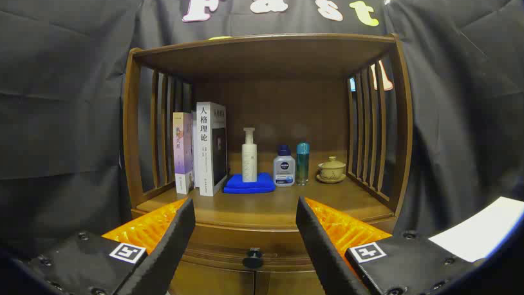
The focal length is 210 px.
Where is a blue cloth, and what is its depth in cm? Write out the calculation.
Position in the image: (262, 185)
Edge pixels: (226, 185), (272, 182)
Span in pixels = √((272 - 226)² + (185 - 182)²) = 46 px
Actual span ≈ 12.1 cm
Distance = focal length × actual span / span in pixels = 210 × 12.1 / 46 = 55.2 cm
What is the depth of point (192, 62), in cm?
47.3
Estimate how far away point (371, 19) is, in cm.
120.5
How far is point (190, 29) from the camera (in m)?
1.13
